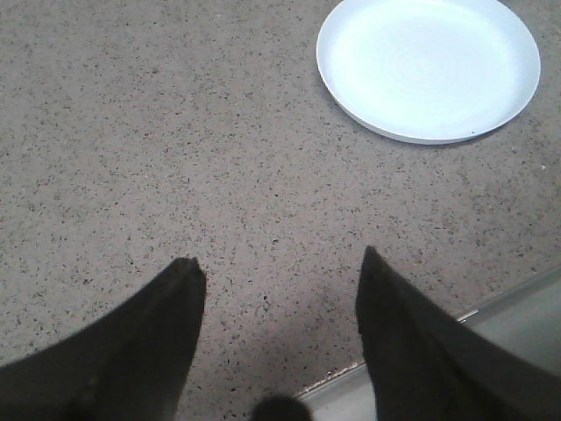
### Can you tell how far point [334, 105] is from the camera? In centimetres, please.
36.8 centimetres

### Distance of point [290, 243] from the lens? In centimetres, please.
31.2 centimetres

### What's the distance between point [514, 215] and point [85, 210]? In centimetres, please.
32.0 centimetres

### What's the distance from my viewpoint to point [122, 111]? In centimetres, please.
37.7 centimetres

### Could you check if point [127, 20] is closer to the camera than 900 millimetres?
yes

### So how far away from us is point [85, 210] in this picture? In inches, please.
13.1 inches

